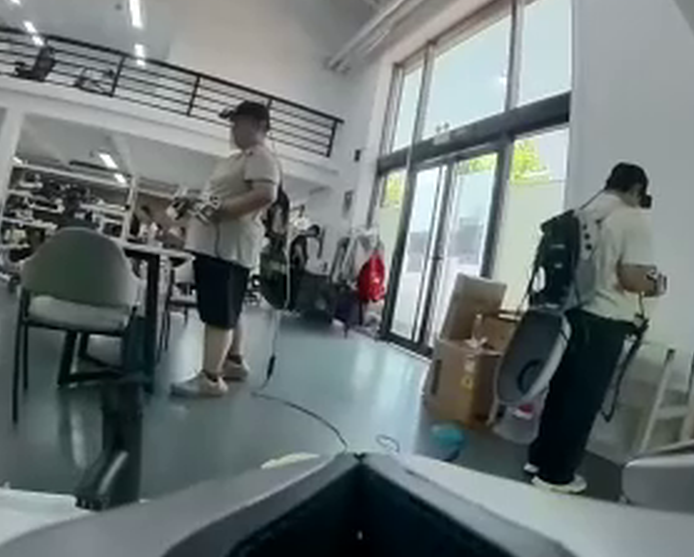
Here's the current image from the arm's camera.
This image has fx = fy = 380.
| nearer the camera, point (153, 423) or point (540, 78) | Point (153, 423) |
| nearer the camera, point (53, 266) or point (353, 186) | Point (53, 266) |
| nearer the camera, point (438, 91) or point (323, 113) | Point (438, 91) |
